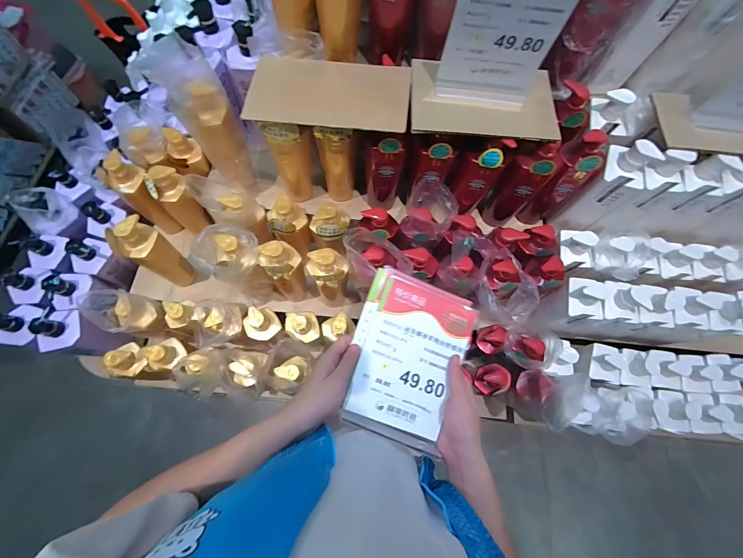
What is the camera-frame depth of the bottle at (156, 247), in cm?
70.9
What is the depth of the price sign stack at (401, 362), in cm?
48.1
